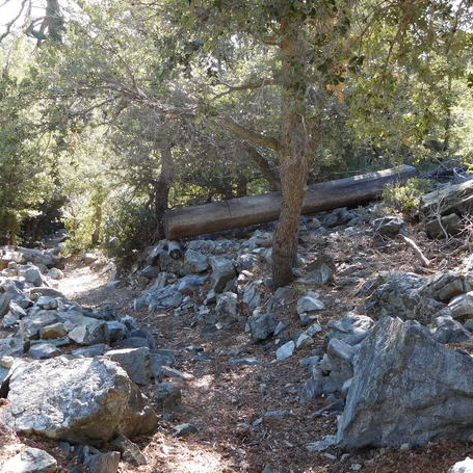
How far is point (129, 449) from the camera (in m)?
4.180
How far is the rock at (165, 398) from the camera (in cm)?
530.9
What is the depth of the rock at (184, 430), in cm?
483.2
